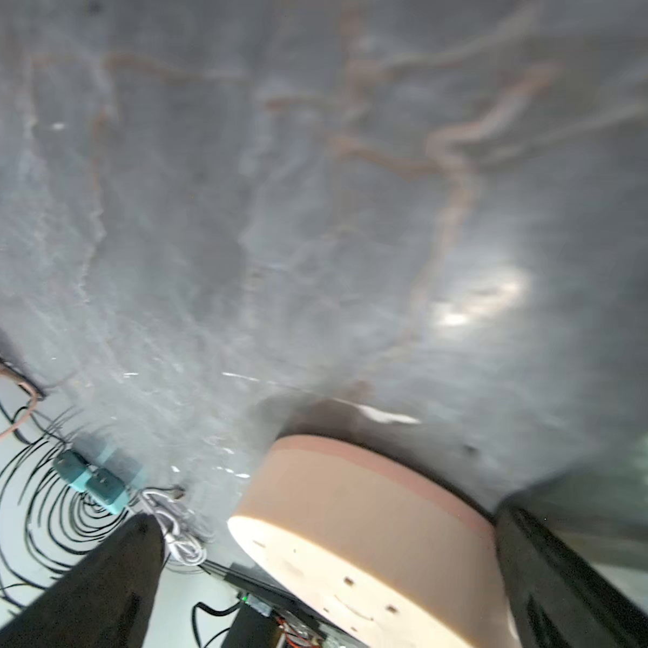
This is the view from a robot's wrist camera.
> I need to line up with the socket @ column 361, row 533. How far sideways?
Right: 0.009 metres
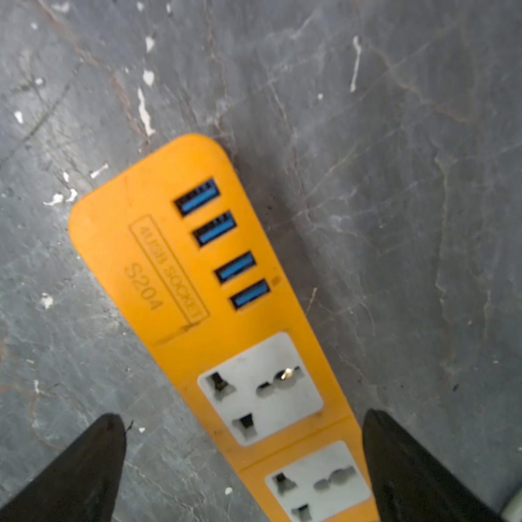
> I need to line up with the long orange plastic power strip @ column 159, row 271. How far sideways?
Left: 0.023 metres
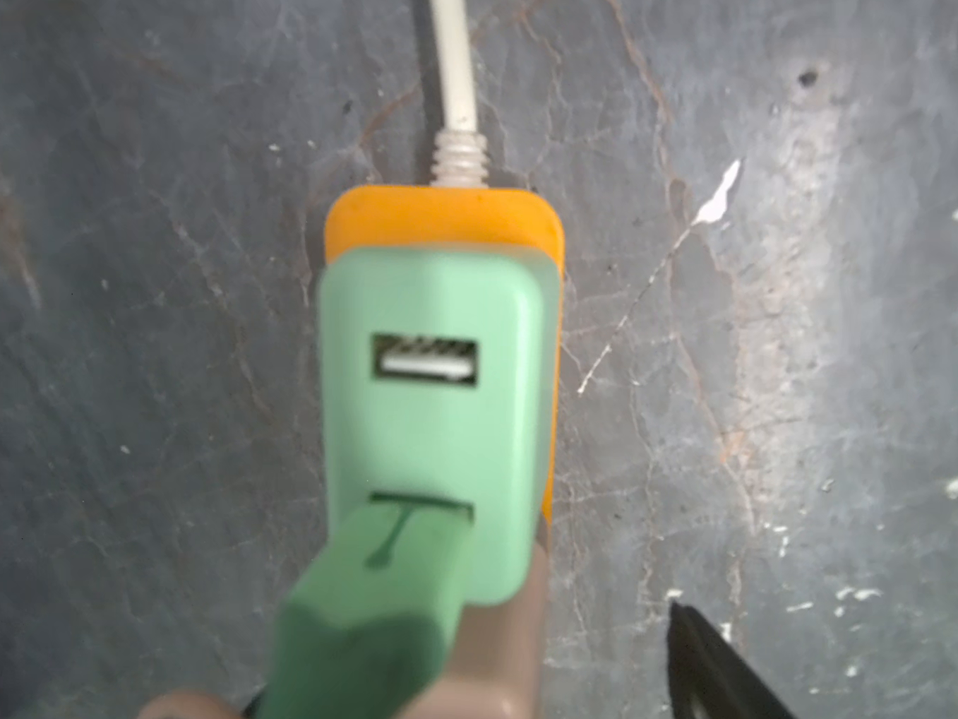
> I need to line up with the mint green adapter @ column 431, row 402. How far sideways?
Left: 0.009 metres
